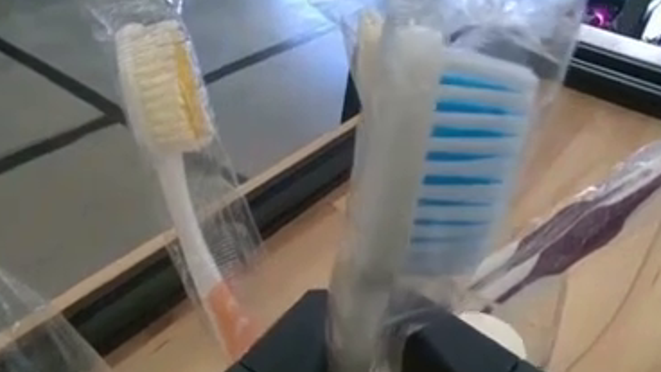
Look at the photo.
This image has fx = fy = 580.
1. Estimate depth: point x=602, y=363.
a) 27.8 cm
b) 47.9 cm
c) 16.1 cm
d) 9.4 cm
a
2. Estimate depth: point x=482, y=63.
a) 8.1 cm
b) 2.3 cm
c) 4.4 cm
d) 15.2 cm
a
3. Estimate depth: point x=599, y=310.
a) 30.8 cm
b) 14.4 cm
a
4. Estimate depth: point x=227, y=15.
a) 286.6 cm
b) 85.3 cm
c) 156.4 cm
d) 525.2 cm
a
